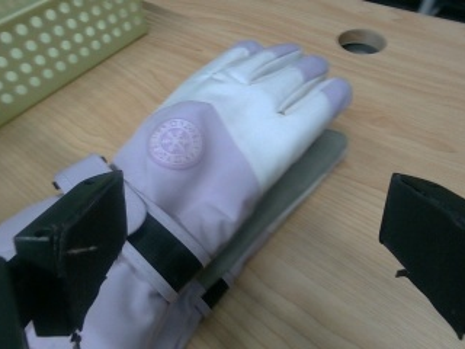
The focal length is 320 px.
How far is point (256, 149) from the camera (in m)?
0.174
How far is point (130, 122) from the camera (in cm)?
29.2
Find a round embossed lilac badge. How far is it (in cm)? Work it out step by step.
Pixel: (176, 141)
Endpoints: (150, 143), (202, 143)
Apparent size = 202 - 150 = 52 px
Physical size ≈ 2.7 cm
Depth = focal length * physical size / apparent size = 320 * 2.7 / 52 = 16.6 cm
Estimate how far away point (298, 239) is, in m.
0.211
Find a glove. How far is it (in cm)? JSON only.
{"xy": [236, 125], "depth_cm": 17.9}
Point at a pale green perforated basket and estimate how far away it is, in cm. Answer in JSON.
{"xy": [3, 50], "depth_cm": 27.1}
